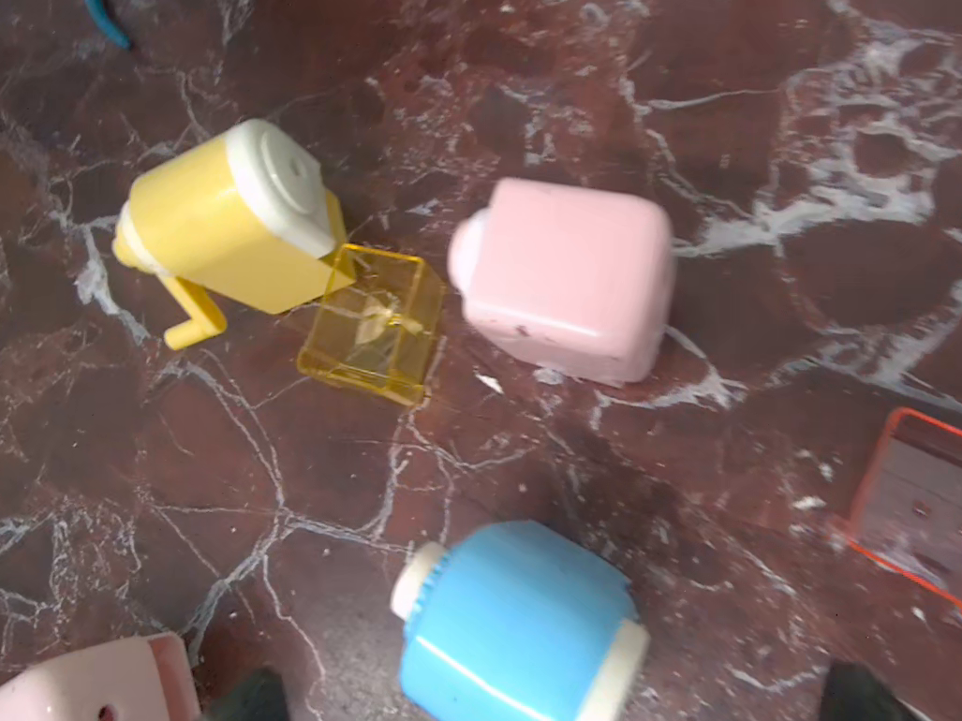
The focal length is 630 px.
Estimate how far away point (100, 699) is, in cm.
23.6
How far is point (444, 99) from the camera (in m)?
0.334
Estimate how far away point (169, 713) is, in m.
0.265
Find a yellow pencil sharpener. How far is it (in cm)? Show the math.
Location: (369, 348)
Opposite edges: (357, 388), (394, 253)
Span in the image = sqrt((394 - 357)^2 + (388 - 253)^2) = 140 px
Physical span: about 6.5 cm
Distance from the camera = focal length * physical span / span in the image = 630 * 6.5 / 140 = 29.2 cm
